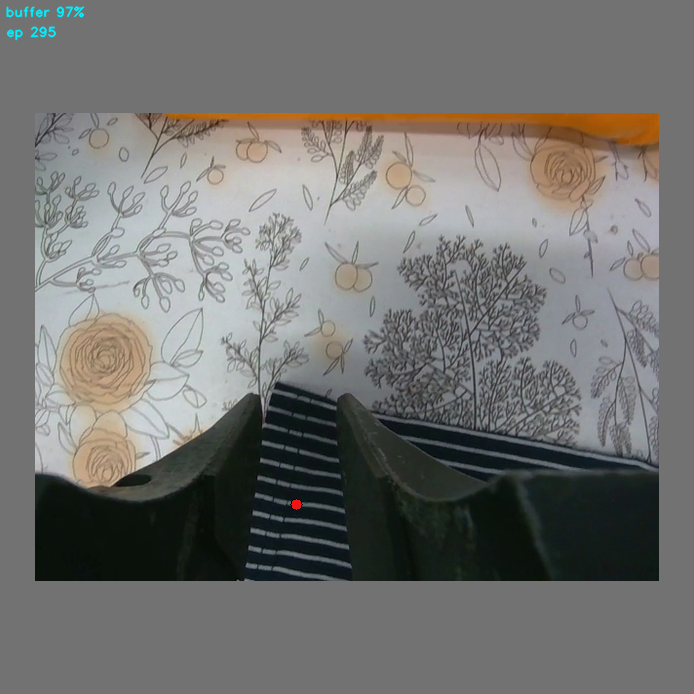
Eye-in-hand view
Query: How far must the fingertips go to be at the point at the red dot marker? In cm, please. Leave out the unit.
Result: 4.2
